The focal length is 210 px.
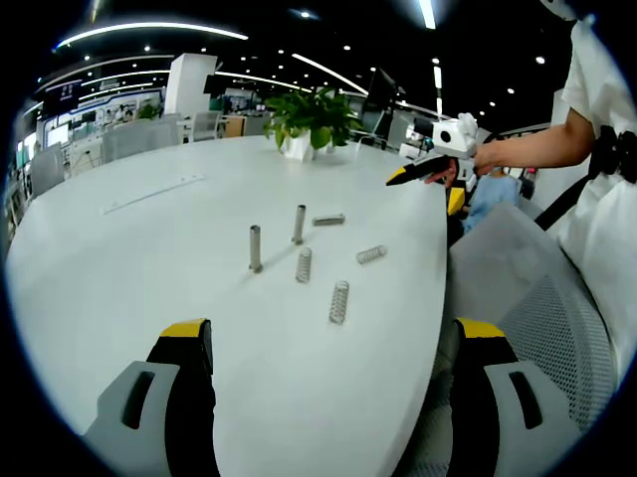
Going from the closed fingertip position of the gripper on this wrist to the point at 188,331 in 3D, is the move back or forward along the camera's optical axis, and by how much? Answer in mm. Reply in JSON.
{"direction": "back", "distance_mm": 40}

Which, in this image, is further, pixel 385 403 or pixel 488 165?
pixel 488 165

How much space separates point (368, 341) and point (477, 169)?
0.345 m

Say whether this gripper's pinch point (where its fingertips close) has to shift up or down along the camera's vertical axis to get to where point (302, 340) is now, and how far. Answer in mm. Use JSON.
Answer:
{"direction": "down", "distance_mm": 40}

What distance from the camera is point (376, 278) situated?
0.269 m

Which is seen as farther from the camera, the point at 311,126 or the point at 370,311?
the point at 311,126

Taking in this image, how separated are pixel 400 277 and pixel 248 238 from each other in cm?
22.3

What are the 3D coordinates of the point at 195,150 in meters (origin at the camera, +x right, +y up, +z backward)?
(-0.549, 0.340, -0.702)

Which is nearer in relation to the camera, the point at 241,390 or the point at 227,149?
the point at 241,390

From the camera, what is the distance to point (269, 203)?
1.306 feet

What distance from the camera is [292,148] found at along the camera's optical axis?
750mm

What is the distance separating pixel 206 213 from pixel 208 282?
0.553ft

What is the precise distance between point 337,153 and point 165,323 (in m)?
1.058

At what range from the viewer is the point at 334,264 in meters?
0.278

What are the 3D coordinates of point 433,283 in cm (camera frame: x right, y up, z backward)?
(15.6, -7.6, -28.0)

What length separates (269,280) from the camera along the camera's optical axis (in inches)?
9.10

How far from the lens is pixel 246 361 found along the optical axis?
0.470ft

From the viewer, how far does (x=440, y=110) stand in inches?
188.38

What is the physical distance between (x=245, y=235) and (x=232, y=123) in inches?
192.97

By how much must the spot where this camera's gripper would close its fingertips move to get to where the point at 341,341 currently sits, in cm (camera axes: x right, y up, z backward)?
(0.9, -4.5, -6.6)

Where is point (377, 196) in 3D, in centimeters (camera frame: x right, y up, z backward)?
(13.5, 10.0, -56.2)

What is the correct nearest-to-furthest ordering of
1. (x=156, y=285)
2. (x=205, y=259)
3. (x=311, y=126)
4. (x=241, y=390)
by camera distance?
1. (x=241, y=390)
2. (x=156, y=285)
3. (x=205, y=259)
4. (x=311, y=126)

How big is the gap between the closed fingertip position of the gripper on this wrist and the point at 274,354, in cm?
7.9

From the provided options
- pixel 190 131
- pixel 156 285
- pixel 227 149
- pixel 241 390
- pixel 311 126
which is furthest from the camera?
pixel 190 131

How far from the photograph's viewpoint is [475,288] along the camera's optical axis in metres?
0.253

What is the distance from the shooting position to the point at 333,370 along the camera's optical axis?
0.153 meters

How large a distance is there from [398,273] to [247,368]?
22.9cm
